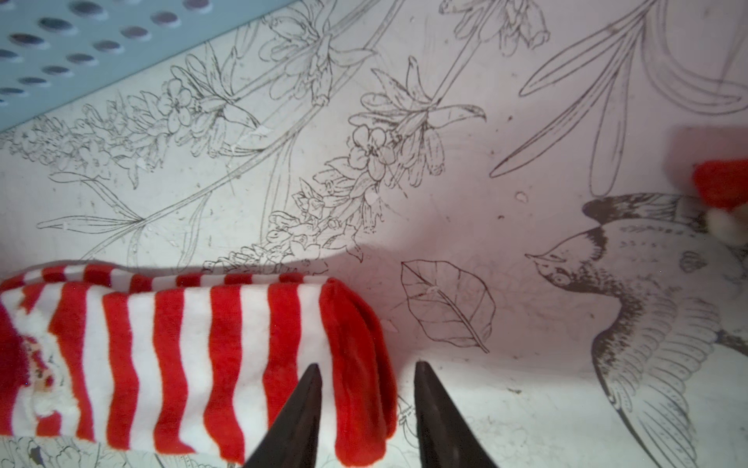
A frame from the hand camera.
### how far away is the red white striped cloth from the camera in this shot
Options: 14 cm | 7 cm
14 cm

